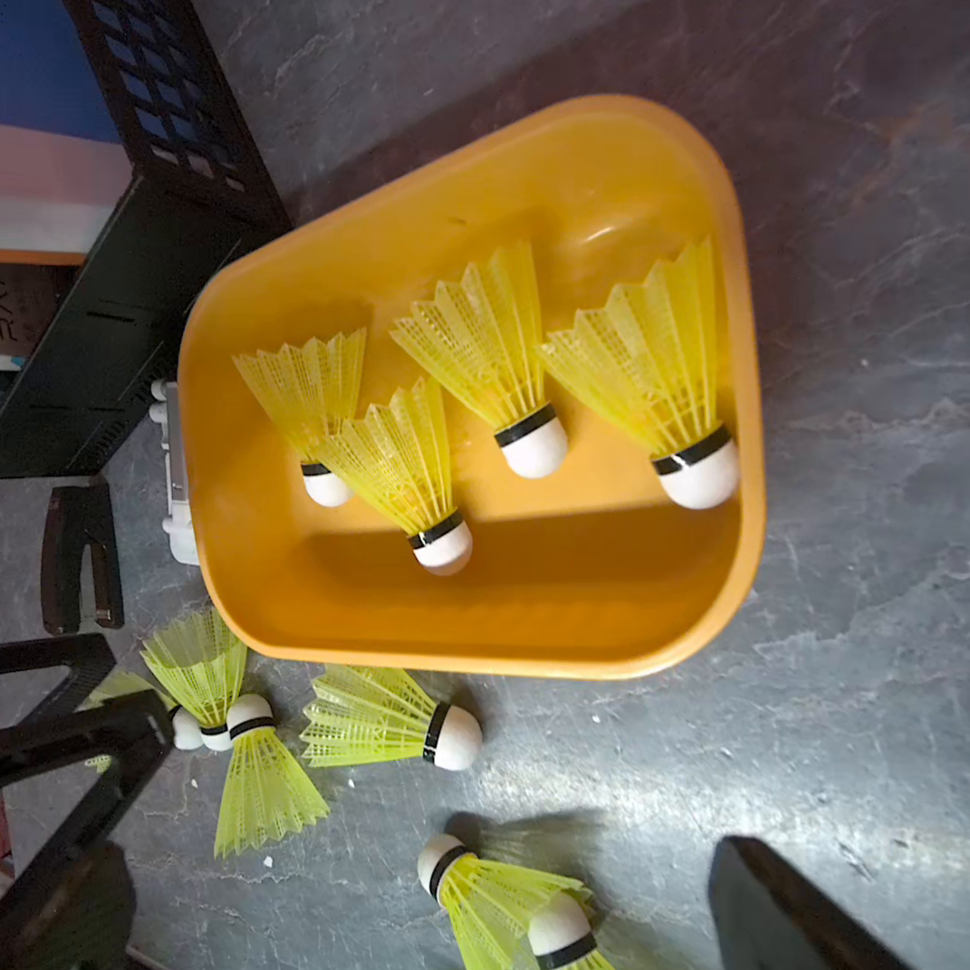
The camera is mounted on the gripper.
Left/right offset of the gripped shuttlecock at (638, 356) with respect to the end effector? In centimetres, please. Right: 6.7 centimetres
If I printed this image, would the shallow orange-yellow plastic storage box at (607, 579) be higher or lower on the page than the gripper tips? Higher
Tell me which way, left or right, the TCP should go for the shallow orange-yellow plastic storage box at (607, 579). Right
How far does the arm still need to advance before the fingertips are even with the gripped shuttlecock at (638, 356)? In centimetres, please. 13.1 centimetres
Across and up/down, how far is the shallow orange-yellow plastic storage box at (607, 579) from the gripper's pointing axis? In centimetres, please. Right: 7.6 centimetres and down: 4.0 centimetres
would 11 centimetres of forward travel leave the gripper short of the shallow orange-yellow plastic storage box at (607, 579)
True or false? True
